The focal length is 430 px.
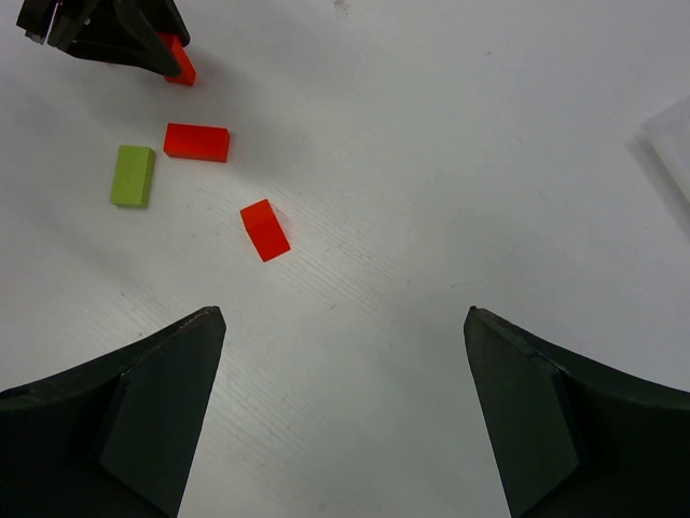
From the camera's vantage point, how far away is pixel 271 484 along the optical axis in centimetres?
31.6

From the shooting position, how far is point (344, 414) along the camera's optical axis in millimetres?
324

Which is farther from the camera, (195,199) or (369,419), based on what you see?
(195,199)

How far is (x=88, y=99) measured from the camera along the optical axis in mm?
364

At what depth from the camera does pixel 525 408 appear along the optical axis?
98mm

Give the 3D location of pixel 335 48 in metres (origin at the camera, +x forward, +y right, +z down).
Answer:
(0.374, -0.005, -0.185)

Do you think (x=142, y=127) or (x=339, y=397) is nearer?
(x=339, y=397)

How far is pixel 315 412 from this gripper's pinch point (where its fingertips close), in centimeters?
20.2

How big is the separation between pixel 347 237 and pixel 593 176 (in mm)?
216

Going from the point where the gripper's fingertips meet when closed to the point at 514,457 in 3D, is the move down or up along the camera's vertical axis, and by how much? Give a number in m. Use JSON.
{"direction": "down", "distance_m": 0.029}

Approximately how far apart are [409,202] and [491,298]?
10.2 cm

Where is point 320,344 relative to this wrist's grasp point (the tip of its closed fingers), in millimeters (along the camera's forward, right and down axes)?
(184, -16, 48)

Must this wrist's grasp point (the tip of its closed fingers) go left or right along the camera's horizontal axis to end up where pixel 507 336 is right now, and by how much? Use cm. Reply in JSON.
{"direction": "right", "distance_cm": 4.3}

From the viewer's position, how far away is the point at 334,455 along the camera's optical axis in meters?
0.320

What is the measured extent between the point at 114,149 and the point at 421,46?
281 mm

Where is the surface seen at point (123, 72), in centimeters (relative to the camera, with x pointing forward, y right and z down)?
(36.9, -19.1, -16.2)

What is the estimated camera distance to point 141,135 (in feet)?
1.180

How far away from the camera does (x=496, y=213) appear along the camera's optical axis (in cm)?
35.2

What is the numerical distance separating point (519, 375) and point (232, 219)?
28.6 cm

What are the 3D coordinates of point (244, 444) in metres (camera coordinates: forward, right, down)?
(0.320, -0.074, 0.141)

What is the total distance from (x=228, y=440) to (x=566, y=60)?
429mm

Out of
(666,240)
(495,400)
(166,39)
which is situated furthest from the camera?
(666,240)

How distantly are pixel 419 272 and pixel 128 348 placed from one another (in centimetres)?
26.6

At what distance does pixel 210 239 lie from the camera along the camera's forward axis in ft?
1.134

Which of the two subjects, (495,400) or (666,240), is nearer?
(495,400)

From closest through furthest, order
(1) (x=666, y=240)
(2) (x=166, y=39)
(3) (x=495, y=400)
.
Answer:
(3) (x=495, y=400) < (2) (x=166, y=39) < (1) (x=666, y=240)

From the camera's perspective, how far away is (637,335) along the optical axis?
1.104 feet
